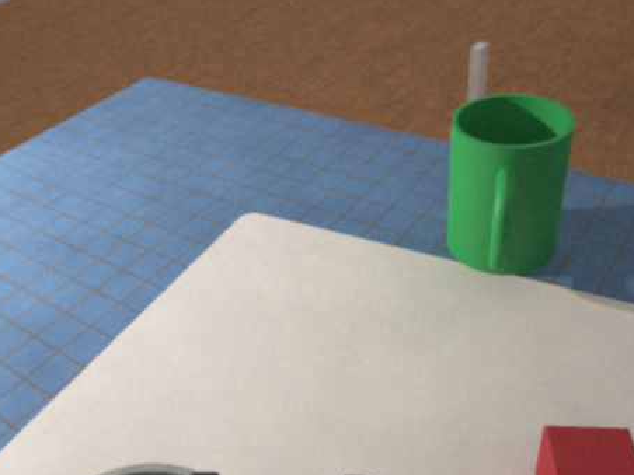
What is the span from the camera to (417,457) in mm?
318

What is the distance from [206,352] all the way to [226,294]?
2.00 inches

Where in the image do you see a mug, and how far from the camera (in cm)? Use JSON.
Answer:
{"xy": [507, 168], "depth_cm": 37.0}

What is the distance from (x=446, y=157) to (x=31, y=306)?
0.334 metres

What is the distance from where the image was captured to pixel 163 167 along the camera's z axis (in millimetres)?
573

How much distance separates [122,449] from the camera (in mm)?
335

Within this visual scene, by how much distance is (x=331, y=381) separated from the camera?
1.182ft

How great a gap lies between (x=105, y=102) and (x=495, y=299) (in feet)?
1.579

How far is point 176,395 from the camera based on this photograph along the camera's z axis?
361mm

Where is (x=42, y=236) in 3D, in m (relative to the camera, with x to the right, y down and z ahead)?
(-0.213, -0.001, 0.504)

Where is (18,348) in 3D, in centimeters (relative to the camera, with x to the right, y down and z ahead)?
(-18.7, 6.9, 40.4)

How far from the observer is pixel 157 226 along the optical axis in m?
0.500

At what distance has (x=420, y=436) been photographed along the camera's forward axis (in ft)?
1.076

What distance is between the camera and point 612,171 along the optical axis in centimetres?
214.3
